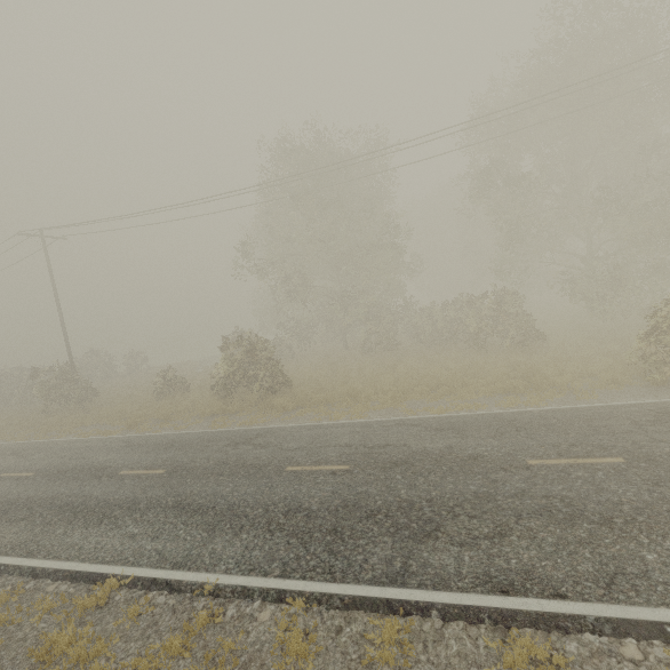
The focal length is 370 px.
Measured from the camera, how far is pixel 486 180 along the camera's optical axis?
2053 cm

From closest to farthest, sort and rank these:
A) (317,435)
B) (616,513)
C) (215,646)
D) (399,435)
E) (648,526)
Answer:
(215,646), (648,526), (616,513), (399,435), (317,435)

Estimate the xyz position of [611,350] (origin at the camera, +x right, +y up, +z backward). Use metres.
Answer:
(11.30, -0.66, -15.25)

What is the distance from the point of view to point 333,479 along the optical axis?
8.73m

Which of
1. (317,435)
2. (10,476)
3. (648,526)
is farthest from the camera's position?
(10,476)

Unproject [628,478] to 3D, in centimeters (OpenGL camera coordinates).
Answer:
(551, -271, -694)

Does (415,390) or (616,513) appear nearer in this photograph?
(616,513)

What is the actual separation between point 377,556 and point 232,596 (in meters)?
2.49

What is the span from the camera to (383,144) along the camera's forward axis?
2482 cm

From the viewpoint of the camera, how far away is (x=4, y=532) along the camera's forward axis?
898 centimetres

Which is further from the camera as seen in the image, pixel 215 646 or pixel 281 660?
pixel 215 646

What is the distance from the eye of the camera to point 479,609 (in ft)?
16.1

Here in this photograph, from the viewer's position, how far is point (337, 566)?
6.01m

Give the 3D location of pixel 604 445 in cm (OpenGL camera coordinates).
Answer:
(601, -248, -826)

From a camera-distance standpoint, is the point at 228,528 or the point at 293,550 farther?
the point at 228,528

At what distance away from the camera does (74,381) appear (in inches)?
976

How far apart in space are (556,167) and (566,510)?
22605 mm

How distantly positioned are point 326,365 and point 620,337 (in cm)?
1508

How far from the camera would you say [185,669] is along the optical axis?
4651mm

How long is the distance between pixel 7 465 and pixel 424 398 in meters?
16.8

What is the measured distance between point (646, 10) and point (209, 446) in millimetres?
27807

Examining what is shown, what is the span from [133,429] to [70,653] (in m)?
13.5
